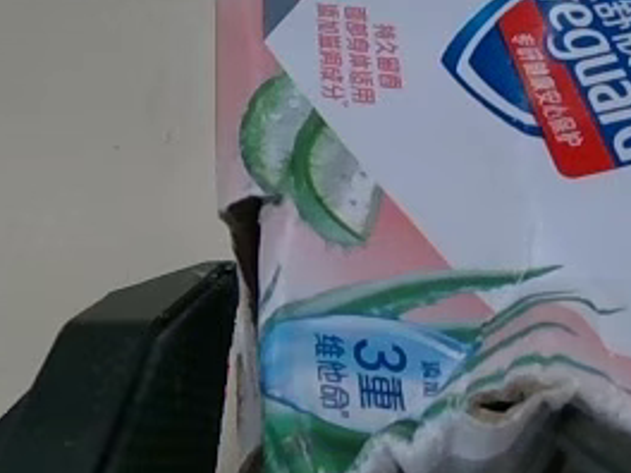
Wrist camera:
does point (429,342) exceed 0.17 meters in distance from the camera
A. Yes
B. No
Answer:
B
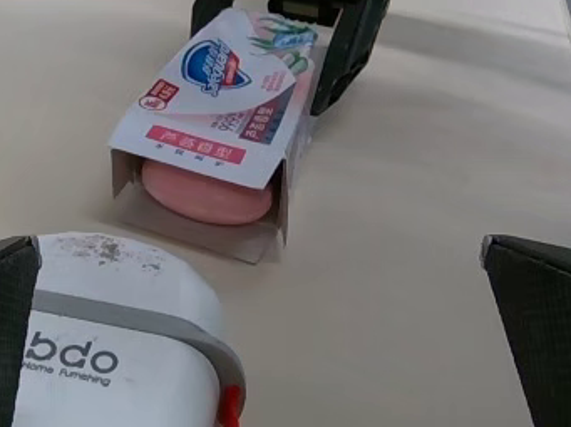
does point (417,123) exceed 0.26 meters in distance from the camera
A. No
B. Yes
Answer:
B
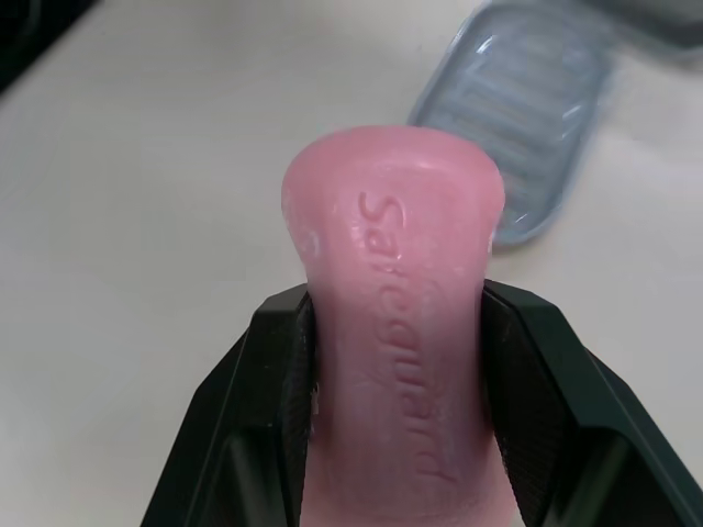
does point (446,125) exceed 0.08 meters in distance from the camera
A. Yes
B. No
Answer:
A
